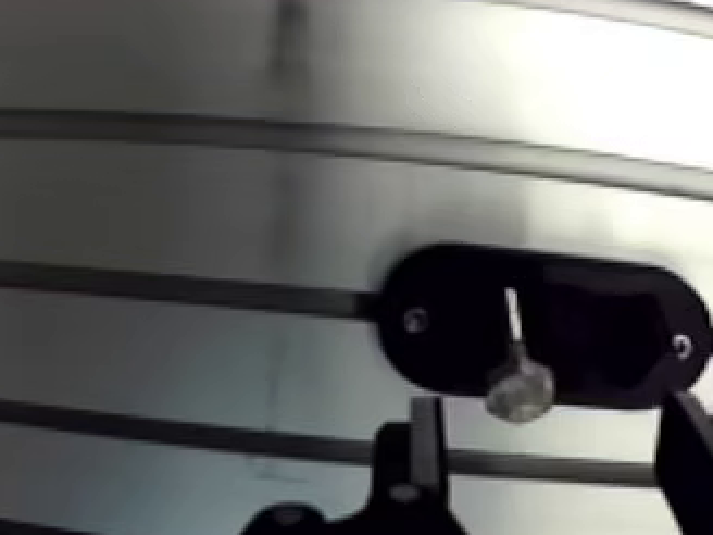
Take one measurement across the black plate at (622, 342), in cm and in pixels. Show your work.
True size ≈ 10.5 cm
Opposite edges: (374, 313), (712, 340)
Apparent size = √((712 - 374)² + (340 - 313)²) = 339 px
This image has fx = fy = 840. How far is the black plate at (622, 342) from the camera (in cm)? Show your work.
Distance = focal length · true size / apparent size = 840 · 10.5 / 339 = 26.0 cm
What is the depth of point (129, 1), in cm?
22.2
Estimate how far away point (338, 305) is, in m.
0.26
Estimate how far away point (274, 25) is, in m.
0.23
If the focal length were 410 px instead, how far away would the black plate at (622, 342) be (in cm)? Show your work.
Distance = focal length · true size / apparent size = 410 · 10.5 / 339 = 12.7 cm
